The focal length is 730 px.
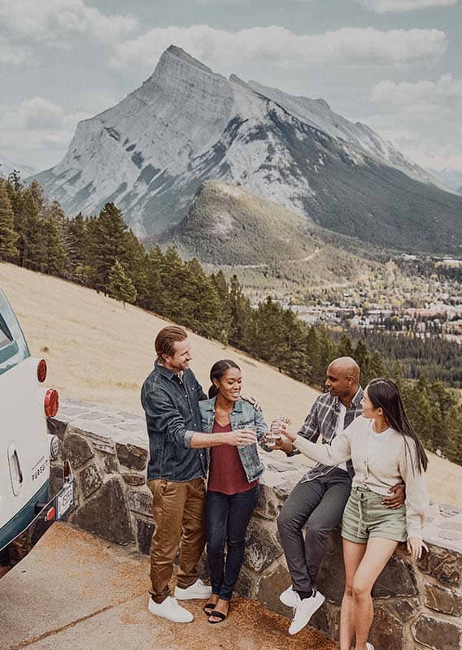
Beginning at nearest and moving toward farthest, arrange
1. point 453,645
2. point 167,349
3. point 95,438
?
point 453,645 < point 167,349 < point 95,438

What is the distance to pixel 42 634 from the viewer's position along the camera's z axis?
170 inches

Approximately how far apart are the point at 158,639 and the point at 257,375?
48.5m

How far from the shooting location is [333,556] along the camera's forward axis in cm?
423

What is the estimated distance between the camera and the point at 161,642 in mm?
4293

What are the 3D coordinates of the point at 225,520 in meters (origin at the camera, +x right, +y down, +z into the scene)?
(-0.03, 1.22, 4.55)

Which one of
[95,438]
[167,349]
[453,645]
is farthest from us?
[95,438]

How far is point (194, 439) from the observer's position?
4234mm

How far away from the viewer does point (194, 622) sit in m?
4.53

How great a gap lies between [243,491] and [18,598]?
1.66m

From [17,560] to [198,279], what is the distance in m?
59.3

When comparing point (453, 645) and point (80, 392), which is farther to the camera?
point (80, 392)

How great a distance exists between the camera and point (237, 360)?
5628 centimetres

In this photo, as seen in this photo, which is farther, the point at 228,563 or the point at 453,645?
the point at 228,563

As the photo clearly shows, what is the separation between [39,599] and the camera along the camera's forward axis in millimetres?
4754

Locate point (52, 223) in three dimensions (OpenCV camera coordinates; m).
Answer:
(-14.27, -8.09, 58.28)

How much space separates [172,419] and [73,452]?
1698 mm

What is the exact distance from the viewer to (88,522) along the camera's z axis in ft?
18.7

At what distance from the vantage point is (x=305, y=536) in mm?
4117

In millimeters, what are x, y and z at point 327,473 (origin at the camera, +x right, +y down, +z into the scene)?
(572, 880, 4324)

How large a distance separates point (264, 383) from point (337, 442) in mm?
46242

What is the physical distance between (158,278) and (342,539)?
191 ft

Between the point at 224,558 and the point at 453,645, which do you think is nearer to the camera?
the point at 453,645
